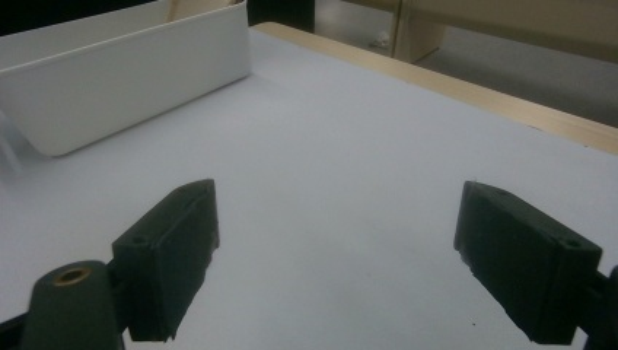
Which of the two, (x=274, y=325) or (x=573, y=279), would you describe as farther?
(x=274, y=325)

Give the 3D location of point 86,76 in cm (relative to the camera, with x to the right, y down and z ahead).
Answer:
(-21.0, -9.3, 29.8)

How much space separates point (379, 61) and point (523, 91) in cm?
161.9

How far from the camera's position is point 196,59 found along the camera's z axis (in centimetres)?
36.6

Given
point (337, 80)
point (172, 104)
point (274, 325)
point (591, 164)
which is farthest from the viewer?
point (337, 80)

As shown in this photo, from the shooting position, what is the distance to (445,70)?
1.93 metres

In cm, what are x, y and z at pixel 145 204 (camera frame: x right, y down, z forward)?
(-14.1, 2.6, 27.2)

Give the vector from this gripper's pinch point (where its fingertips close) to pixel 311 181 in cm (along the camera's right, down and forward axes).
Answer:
(-0.7, 0.0, 17.5)

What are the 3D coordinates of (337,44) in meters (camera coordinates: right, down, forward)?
(0.052, -0.238, 0.581)

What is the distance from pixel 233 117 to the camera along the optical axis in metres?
0.37

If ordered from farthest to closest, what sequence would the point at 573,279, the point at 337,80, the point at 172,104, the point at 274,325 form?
the point at 337,80
the point at 172,104
the point at 274,325
the point at 573,279

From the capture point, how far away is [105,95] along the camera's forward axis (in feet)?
1.04

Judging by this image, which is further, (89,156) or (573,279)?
(89,156)

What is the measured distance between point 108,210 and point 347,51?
44.6 cm

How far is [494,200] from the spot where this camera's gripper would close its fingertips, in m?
0.05

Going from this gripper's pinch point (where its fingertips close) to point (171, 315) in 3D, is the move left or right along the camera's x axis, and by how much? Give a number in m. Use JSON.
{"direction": "left", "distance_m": 0.039}

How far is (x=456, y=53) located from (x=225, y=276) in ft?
7.65

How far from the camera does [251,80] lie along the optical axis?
0.43 m

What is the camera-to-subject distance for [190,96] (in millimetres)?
385

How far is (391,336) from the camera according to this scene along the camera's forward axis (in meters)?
0.19

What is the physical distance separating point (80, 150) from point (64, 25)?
0.548 feet

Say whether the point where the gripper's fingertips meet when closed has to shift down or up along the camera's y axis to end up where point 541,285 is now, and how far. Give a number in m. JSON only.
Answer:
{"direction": "down", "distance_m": 0.017}

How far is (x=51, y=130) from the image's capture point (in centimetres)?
30.0

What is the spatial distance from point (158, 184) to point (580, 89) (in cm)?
218.7

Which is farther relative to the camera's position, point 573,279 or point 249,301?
point 249,301

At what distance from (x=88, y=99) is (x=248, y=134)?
15.8 cm

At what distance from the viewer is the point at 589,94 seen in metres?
1.66
